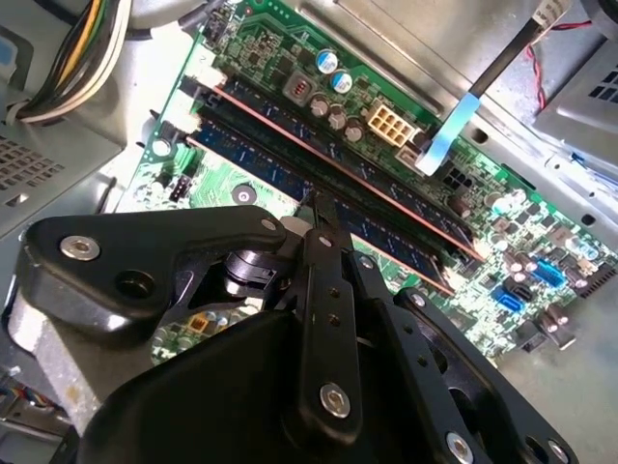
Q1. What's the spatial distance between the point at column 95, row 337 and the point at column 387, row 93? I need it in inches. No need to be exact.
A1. About 6 in

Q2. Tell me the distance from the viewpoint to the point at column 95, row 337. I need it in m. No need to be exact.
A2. About 0.06 m

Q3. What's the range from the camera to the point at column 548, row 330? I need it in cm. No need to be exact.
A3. About 22 cm

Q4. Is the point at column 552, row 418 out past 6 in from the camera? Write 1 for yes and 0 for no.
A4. 1

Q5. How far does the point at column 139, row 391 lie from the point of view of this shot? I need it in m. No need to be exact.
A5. About 0.06 m

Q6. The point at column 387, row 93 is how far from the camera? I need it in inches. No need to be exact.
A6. About 6 in

